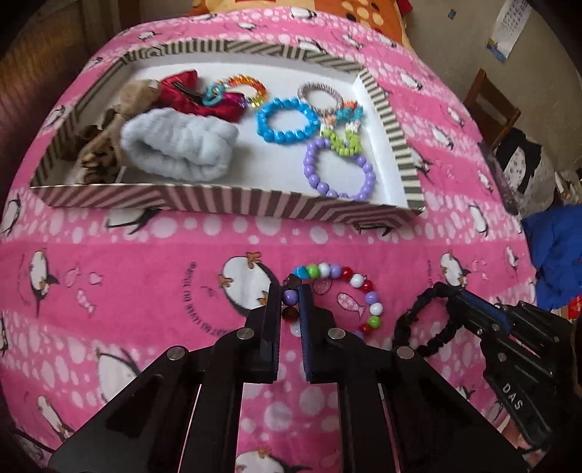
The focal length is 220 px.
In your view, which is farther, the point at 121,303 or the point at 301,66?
the point at 301,66

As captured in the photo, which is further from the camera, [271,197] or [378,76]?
[378,76]

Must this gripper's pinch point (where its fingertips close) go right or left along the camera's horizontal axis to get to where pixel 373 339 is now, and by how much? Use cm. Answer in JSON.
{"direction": "right", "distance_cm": 6.1}

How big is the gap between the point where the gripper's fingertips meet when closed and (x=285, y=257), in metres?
0.029

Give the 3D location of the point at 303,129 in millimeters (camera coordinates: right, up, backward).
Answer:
(14, 96, -182)

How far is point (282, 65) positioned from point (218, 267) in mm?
260

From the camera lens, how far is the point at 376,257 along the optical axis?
0.164 meters

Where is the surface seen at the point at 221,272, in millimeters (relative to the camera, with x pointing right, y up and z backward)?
(-42, -22, -137)

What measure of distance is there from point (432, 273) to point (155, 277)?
0.723 feet

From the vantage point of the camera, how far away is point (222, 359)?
62 millimetres

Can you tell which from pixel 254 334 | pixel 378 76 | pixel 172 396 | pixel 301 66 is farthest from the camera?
pixel 378 76

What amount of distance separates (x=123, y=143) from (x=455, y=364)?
1.079 ft

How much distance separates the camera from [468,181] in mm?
243

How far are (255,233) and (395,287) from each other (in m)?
0.113

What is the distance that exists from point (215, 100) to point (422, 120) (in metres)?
0.297

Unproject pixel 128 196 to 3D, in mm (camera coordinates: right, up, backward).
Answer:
(-102, 27, -116)

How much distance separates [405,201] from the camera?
0.163m

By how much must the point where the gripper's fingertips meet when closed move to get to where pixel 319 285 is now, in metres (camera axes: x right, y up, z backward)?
(0.022, 0.003, -0.016)

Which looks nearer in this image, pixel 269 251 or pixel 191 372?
pixel 191 372

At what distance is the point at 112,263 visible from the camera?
0.121 meters

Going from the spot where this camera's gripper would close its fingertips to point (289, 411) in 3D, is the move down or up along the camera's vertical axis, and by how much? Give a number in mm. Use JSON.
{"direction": "down", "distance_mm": 77}

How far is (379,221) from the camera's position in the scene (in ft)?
0.525

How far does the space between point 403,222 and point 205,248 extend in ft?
0.489

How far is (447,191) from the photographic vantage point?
21.8 cm

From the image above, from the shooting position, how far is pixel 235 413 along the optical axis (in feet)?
0.143

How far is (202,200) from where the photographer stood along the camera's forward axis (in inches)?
5.04

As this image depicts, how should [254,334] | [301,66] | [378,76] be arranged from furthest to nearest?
[378,76] → [301,66] → [254,334]
